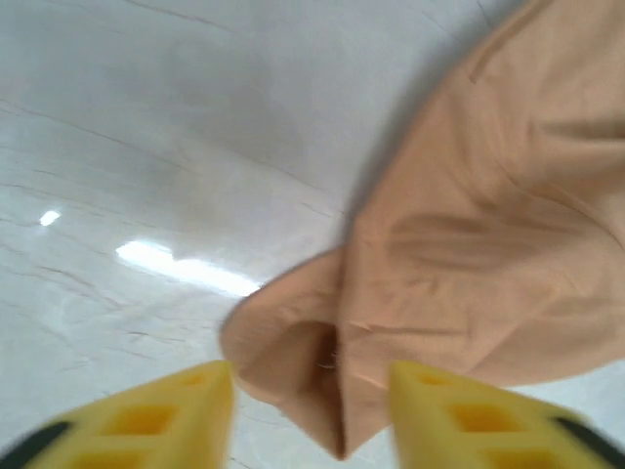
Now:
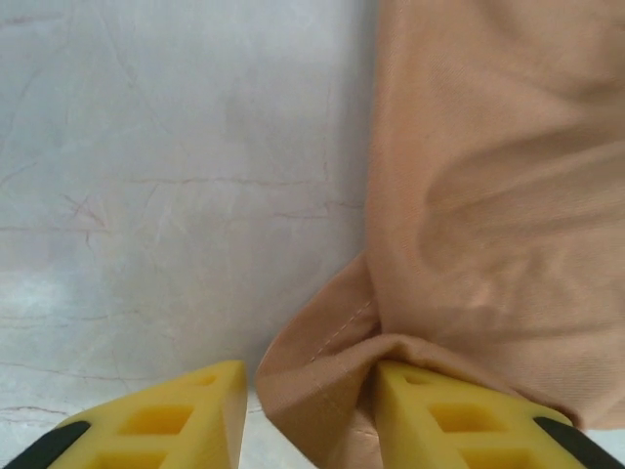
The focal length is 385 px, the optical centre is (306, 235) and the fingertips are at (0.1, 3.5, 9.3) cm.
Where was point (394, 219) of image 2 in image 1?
[370, 233]
